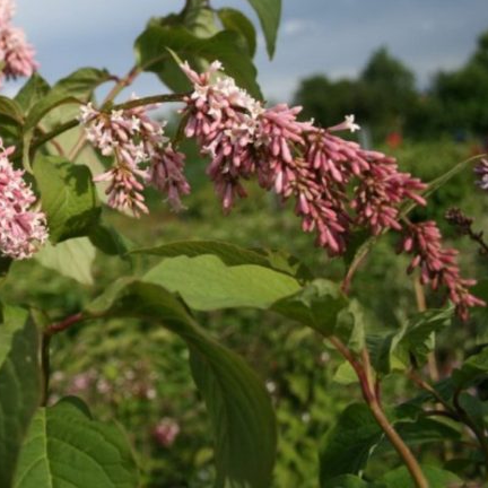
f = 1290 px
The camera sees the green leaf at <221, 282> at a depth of 56 centimeters.
